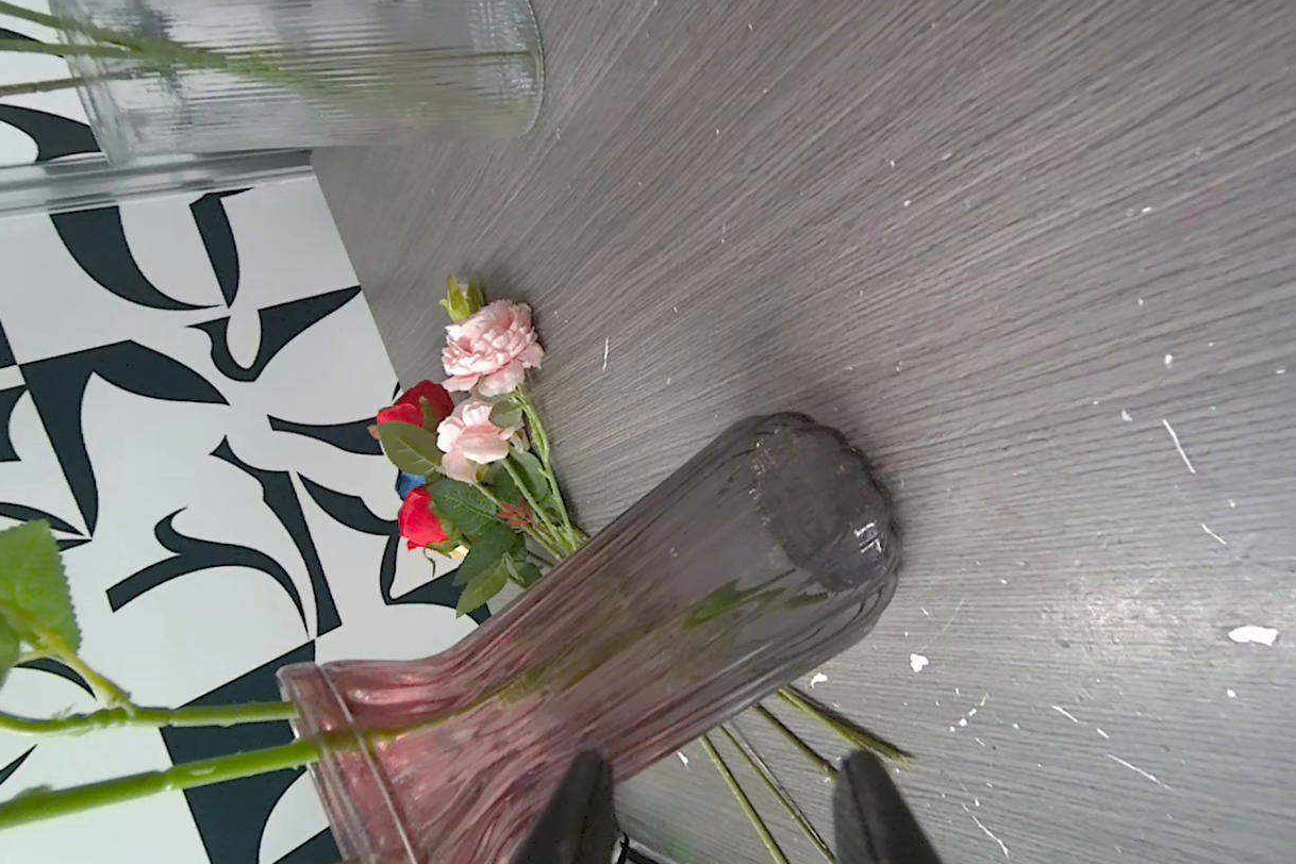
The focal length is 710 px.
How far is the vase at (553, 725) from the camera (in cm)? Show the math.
Physical span ~ 20.7 cm
Edge pixels: (339, 842), (897, 540)
Span in pixels = sqrt((897 - 339)**2 + (842 - 540)**2) = 634 px
Distance from the camera = focal length * physical span / span in pixels = 710 * 20.7 / 634 = 23.2 cm
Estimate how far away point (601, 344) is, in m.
0.443
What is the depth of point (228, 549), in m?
0.712
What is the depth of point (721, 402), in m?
0.371
